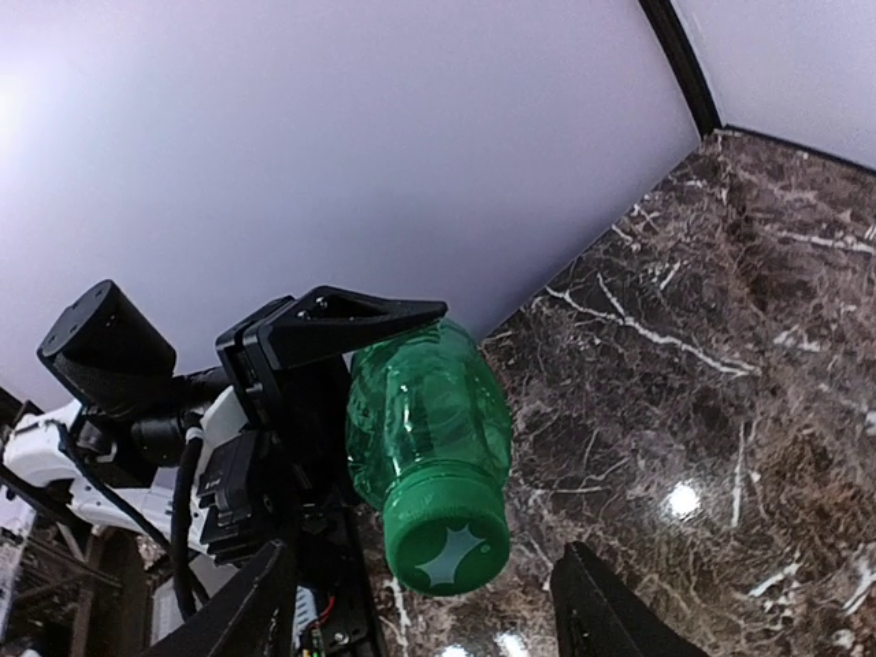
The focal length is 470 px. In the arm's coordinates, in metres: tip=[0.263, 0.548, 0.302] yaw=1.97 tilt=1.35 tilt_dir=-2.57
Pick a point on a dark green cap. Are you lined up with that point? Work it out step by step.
Dark green cap: pixel (448, 541)
Spot straight below the gripper: (440, 573)
Offset right in the image ~ 0.005 m
Offset up in the image ~ 0.006 m
Image right, in the arm's axes = (cos(yaw), sin(yaw)) = (cos(1.97), sin(1.97)) = (-0.389, 0.921)
Image up, in the arm's axes = (-sin(yaw), cos(yaw)) = (-0.921, -0.389)
Move = offset right * image right + offset up * image up = 0.005 * (-0.389, 0.921) + 0.006 * (-0.921, -0.389) = (-0.007, 0.002) m
Goal = tip + move = (0.263, 0.548) + (-0.007, 0.002) = (0.256, 0.550) m
Length of the move = sqrt((-0.007)**2 + 0.002**2) = 0.007 m
Lined up (within 0.02 m)? 0.007 < 0.02, so yes
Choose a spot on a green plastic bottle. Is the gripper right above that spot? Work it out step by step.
Green plastic bottle: pixel (427, 411)
Spot straight below the gripper: (440, 573)
Offset right in the image ~ -0.003 m
Offset up in the image ~ 0.048 m
Image right, in the arm's axes = (cos(yaw), sin(yaw)) = (cos(1.97), sin(1.97)) = (-0.389, 0.921)
Image up, in the arm's axes = (-sin(yaw), cos(yaw)) = (-0.921, -0.389)
Move = offset right * image right + offset up * image up = -0.003 * (-0.389, 0.921) + 0.048 * (-0.921, -0.389) = (-0.043, -0.021) m
Goal = tip + move = (0.263, 0.548) + (-0.043, -0.021) = (0.220, 0.527) m
Length of the move = sqrt((-0.043)**2 + (-0.021)**2) = 0.048 m
Lined up (within 0.02 m)? 0.048 >= 0.02, so no
